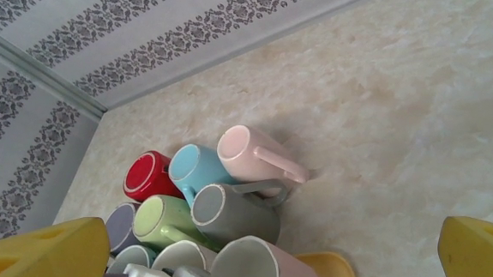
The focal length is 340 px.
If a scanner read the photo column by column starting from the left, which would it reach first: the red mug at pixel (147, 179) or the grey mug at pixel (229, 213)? the red mug
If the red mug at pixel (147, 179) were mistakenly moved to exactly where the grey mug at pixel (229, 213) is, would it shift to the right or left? right
